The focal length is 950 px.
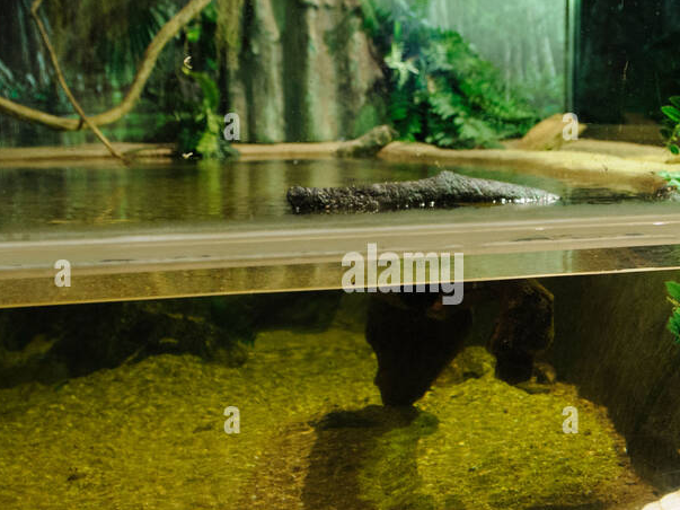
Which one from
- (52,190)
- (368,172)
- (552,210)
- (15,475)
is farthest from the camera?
(368,172)

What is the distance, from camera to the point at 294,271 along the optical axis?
108cm

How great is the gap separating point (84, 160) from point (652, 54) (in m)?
2.72

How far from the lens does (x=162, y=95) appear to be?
5.24 m

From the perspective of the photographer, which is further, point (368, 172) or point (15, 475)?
point (368, 172)

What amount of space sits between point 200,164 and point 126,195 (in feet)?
5.60

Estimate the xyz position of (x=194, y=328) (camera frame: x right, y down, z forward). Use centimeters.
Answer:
(-16, 8, 107)

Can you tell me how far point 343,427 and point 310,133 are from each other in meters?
4.23

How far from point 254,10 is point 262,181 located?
2.13m

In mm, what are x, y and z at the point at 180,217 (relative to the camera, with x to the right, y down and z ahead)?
(-351, -81, 2168)

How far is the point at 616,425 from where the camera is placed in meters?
1.25

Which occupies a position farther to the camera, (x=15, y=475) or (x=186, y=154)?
(x=186, y=154)

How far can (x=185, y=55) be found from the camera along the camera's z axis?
17.2 feet

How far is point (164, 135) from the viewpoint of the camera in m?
5.15

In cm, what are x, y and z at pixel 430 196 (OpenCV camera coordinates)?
(22, -14, 237)

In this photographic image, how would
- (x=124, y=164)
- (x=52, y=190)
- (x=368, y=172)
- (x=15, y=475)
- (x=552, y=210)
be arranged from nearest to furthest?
(x=15, y=475) < (x=552, y=210) < (x=52, y=190) < (x=368, y=172) < (x=124, y=164)

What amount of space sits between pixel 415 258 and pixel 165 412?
344 mm

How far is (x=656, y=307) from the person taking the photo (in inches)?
48.3

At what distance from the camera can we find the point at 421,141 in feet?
16.7

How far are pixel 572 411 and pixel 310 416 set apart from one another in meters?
0.35

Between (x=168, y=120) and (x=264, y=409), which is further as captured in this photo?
(x=168, y=120)

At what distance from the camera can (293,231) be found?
45.0 inches

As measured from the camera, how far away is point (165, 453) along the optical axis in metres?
1.13
